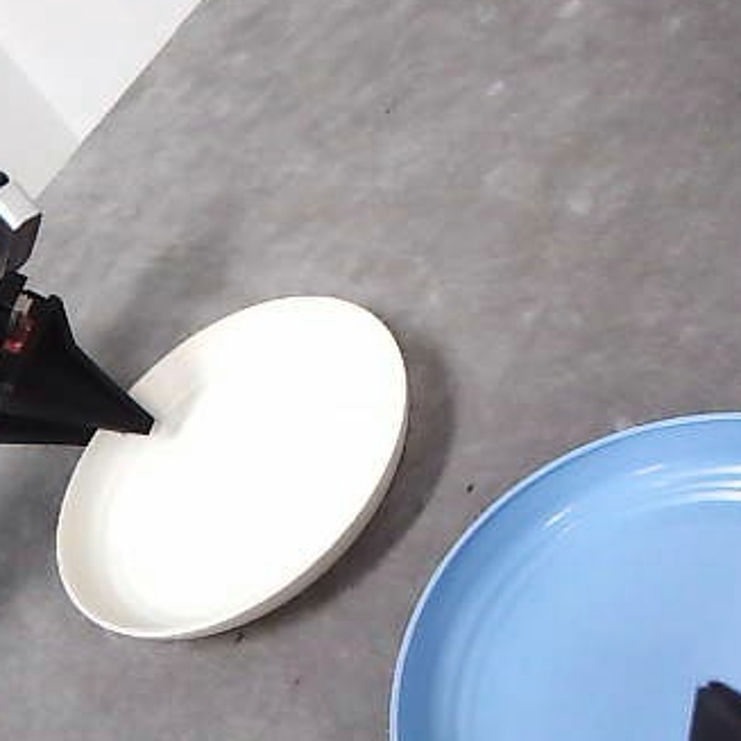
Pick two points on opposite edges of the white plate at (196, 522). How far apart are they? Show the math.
Real span ≈ 19.3 cm
Opposite edges: (90, 618), (381, 326)
Span in the image = sqrt((381 - 90)^2 + (618 - 326)^2) = 412 px
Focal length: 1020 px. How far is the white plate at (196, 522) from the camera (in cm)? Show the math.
Distance from the camera = focal length * real span / span in the image = 1020 * 19.3 / 412 = 47.8 cm
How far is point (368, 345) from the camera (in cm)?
48.7
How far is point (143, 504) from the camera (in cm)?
53.2
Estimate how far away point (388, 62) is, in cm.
67.5
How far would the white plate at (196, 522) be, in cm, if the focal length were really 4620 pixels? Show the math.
Distance from the camera = focal length * real span / span in the image = 4620 * 19.3 / 412 = 216.4 cm
